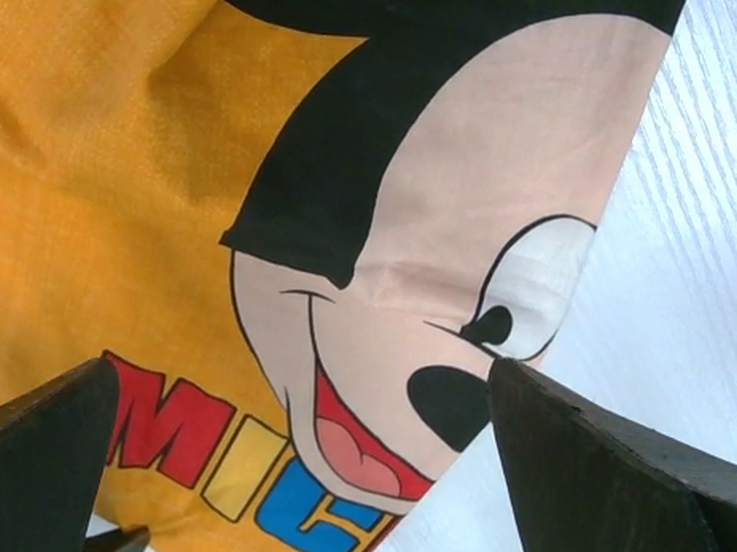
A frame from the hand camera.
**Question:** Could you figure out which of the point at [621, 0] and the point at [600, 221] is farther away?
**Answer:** the point at [600, 221]

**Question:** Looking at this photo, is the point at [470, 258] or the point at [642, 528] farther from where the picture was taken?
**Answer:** the point at [470, 258]

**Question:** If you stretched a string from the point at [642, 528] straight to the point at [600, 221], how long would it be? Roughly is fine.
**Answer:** 18 cm

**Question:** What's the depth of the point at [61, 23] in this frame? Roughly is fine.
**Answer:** 24 cm

